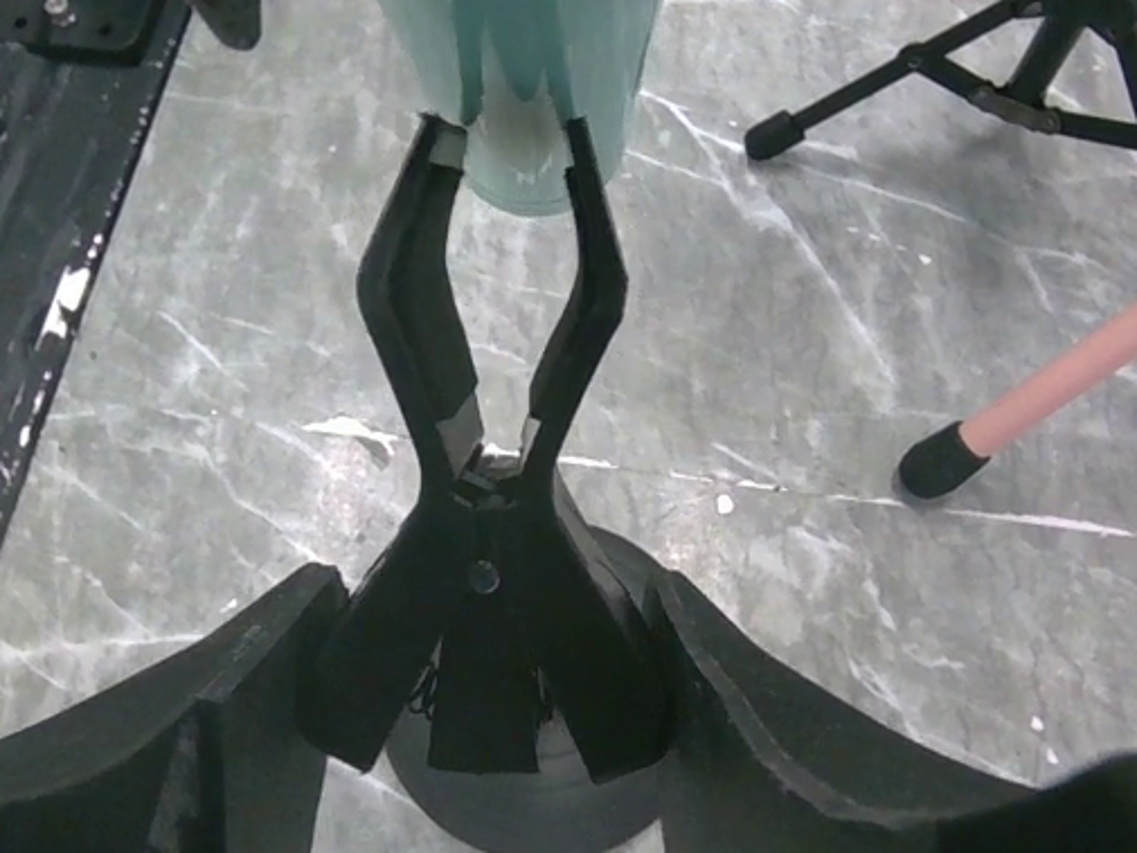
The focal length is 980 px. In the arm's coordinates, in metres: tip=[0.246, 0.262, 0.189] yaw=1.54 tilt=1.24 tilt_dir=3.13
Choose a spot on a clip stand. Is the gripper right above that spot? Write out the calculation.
Clip stand: pixel (491, 633)
Going straight down, the gripper lands at: (488, 595)
Gap right in the image ≈ 0.002 m
Gap up in the image ≈ -0.012 m
Image right, in the arm's axes = (cos(yaw), sin(yaw)) = (cos(1.54), sin(1.54)) = (0.031, 1.000)
Image up, in the arm's axes = (-sin(yaw), cos(yaw)) = (-1.000, 0.031)
Move = gap right * image right + gap up * image up = 0.002 * (0.031, 1.000) + (-0.012) * (-1.000, 0.031) = (0.012, 0.002) m
Target = tip + move = (0.246, 0.262) + (0.012, 0.002) = (0.258, 0.264) m
Length of the move = sqrt(0.012^2 + 0.002^2) = 0.012 m
Lined up (within 0.02 m)? 0.012 < 0.02, so yes
